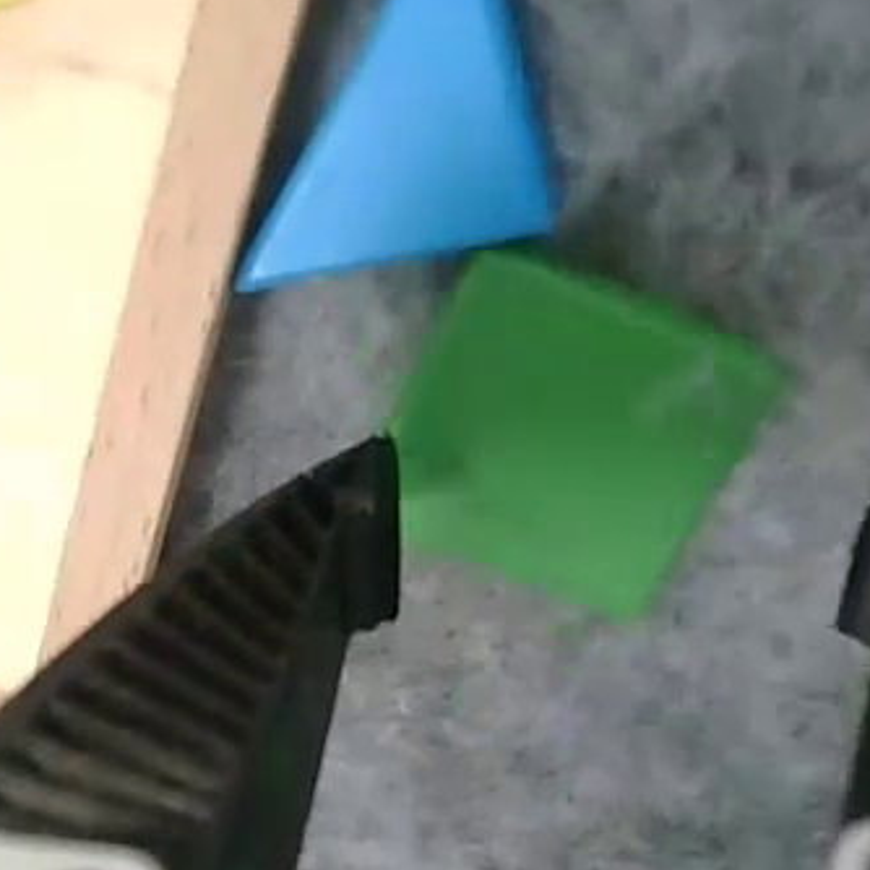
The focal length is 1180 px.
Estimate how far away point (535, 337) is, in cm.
12.1
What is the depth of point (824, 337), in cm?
12.9
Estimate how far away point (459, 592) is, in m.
0.142
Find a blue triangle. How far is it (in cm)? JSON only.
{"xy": [412, 149], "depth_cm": 11.4}
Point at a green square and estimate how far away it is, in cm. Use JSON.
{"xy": [582, 428], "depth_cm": 12.4}
